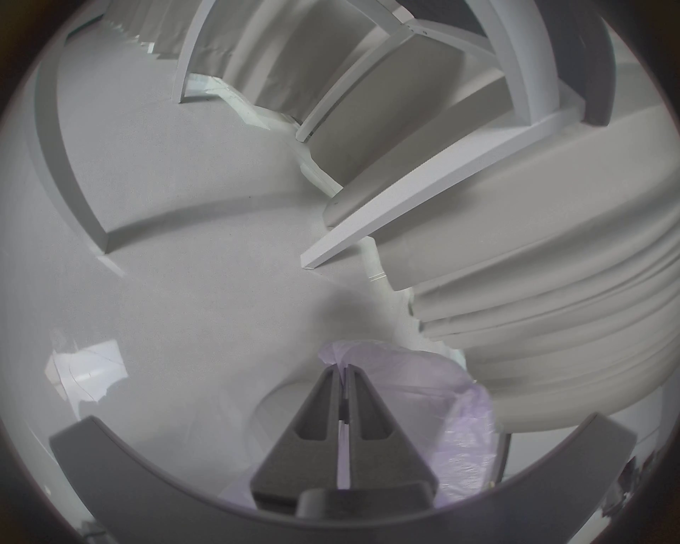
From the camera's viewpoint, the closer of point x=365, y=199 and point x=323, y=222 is point x=365, y=199.
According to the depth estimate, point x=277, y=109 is 14.4 inches from the camera.
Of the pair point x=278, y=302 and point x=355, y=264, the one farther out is point x=355, y=264.
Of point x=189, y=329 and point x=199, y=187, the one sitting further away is point x=199, y=187.
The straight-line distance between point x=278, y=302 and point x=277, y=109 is 19.0 inches.
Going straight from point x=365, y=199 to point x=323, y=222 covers 5.2 inches.
